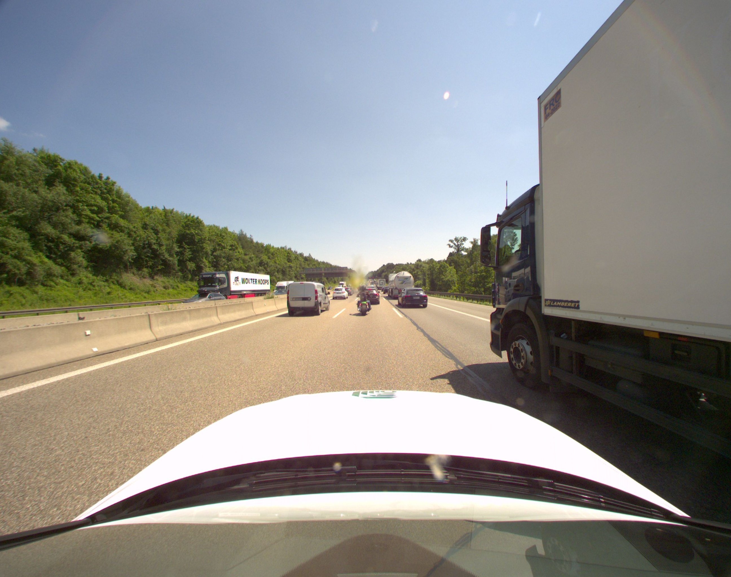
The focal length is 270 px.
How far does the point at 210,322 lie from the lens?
11071 millimetres

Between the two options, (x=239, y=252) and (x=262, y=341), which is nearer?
(x=262, y=341)

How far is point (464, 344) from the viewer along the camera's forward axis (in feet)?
23.4

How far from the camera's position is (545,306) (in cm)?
348

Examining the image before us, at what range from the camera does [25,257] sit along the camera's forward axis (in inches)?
1068

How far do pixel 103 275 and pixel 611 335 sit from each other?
4954 centimetres

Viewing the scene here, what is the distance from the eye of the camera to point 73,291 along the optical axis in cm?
3072

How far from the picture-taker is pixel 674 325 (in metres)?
2.01

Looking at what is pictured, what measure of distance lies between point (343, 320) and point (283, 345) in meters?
5.65

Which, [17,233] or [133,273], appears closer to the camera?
[17,233]

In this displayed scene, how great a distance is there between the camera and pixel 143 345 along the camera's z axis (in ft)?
25.0

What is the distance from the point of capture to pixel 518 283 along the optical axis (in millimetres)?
4313

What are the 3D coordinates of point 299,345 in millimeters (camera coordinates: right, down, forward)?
(-1873, 1529, 7187)

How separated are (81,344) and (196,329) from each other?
3826mm

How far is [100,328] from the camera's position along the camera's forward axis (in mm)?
6680

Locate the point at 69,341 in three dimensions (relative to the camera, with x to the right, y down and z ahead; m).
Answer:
(-6.59, 1.18, 5.98)

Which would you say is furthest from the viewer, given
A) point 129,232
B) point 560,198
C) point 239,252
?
point 239,252

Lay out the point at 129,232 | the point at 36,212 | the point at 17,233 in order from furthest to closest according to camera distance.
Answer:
the point at 129,232, the point at 36,212, the point at 17,233

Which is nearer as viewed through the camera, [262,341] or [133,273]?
[262,341]

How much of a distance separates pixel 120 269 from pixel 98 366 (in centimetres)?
4387

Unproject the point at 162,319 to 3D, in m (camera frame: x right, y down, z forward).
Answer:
(-6.60, 1.03, 8.70)

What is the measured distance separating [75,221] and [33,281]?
968 cm

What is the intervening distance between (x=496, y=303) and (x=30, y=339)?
29.7 ft
